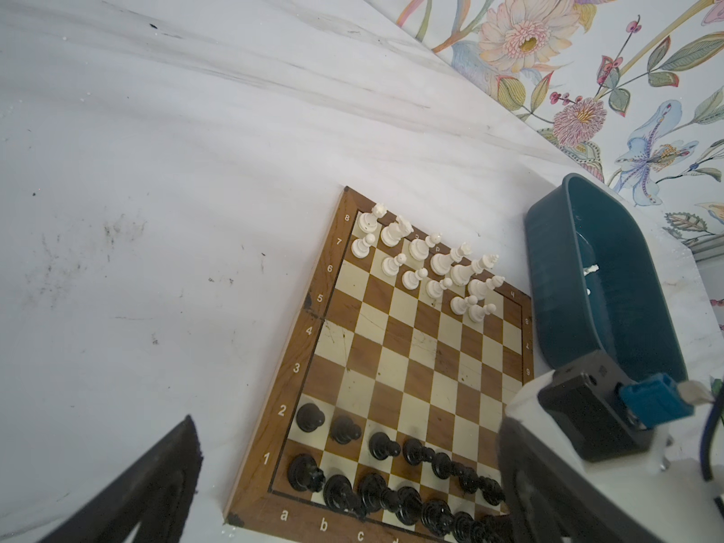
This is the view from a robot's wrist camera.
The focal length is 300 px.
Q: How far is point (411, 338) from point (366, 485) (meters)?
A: 0.103 m
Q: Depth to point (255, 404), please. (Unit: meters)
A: 0.201 m
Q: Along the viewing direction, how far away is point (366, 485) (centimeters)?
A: 19.7 cm
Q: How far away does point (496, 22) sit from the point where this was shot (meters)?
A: 0.474 m
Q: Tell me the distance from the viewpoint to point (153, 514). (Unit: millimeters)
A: 75 mm
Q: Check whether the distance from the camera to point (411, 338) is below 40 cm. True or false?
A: true
